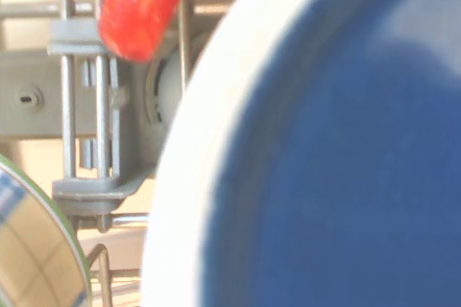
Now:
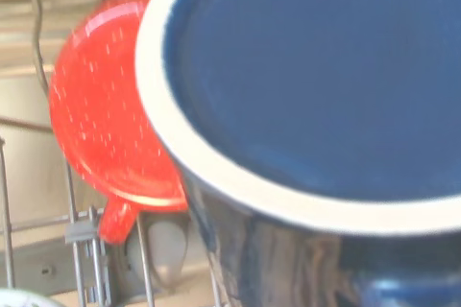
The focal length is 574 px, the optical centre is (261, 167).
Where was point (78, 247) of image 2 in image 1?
[70, 65]
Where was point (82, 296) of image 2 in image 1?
[70, 156]
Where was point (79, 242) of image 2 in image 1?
[72, 57]
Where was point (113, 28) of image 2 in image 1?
out of view
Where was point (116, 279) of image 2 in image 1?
[134, 133]
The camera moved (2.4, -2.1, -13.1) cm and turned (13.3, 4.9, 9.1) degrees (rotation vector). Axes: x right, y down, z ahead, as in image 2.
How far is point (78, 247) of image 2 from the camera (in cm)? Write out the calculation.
Same point in image 1: (70, 65)
Lens distortion: small
With the camera's turn undone = (70, 65) rotated by (-13.3, -4.9, -9.1) degrees = (12, 234)
Parallax in x = 12 - 78 = -66 px
Pixels from centre = 12 - 261 = -249 px
Depth = (focal length · move right - pixels from centre · move ahead) / parallax = (574 · 2.4 - (-249) · (-13.1)) / (-66) = (1377.6 - 3261.9) / (-66) = -1884.3 / (-66) = 28.6 cm
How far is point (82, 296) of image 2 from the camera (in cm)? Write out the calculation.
Same point in image 1: (70, 156)
Lens distortion: small
With the camera's turn undone = (70, 156) rotated by (-13.3, -4.9, -9.1) degrees = (19, 329)
Parallax in x = 19 - 82 = -63 px
Pixels from centre = 19 - 261 = -242 px
Depth = (focal length · move right - pixels from centre · move ahead) / parallax = (574 · 2.4 - (-242) · (-13.1)) / (-63) = (1377.6 - 3170.2) / (-63) = -1792.6 / (-63) = 28.5 cm
